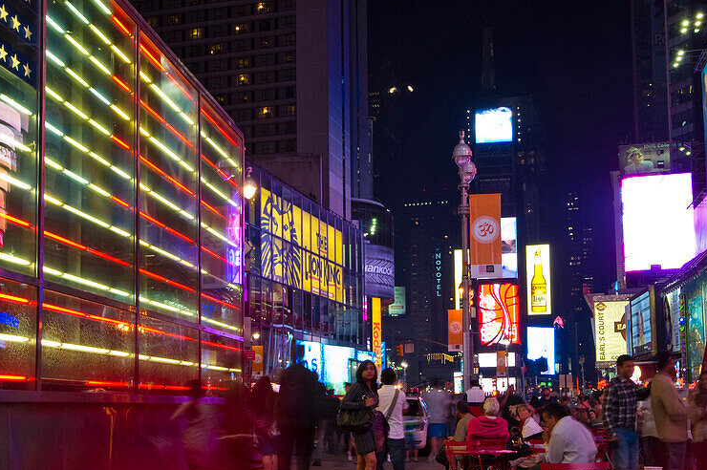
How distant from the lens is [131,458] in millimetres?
13633

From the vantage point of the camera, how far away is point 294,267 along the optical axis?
5455cm

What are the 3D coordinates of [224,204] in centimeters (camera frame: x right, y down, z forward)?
(-252, -59, 2017)

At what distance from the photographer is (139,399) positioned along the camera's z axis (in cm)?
1403

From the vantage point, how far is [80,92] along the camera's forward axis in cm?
1298

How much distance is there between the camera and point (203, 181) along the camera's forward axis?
59.8 ft

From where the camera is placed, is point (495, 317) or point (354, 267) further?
point (354, 267)

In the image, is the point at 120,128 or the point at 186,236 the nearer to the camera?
the point at 120,128

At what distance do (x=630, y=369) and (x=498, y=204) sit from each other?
16374mm

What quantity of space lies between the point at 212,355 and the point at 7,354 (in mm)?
7999

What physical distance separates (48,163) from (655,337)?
49.7m

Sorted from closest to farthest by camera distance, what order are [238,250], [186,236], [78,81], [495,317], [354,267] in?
[78,81] → [186,236] → [238,250] → [495,317] → [354,267]

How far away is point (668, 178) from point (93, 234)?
54.0 m

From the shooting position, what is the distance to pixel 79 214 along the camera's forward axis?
41.9ft

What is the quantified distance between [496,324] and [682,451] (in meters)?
30.4

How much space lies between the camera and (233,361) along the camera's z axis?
2042 centimetres

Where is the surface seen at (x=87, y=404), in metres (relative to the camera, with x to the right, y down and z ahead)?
(-3.14, 2.00, 12.23)

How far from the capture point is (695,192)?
65192 mm

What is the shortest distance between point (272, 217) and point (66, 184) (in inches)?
1478

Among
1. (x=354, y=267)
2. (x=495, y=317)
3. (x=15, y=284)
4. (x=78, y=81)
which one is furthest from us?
(x=354, y=267)

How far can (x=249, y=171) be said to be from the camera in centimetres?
4216

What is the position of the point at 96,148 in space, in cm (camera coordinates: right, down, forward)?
(-336, -113, 1345)
